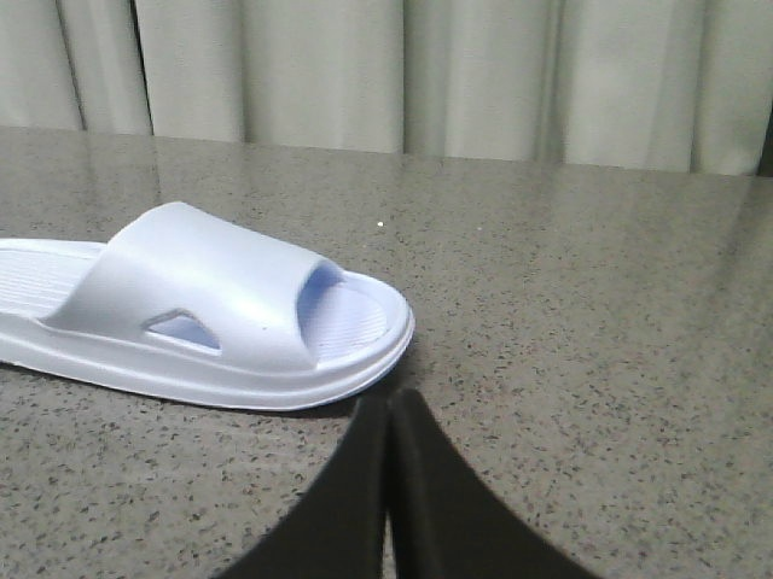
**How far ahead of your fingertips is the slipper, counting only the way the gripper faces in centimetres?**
11.5

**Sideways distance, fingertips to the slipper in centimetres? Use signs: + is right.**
-7.5

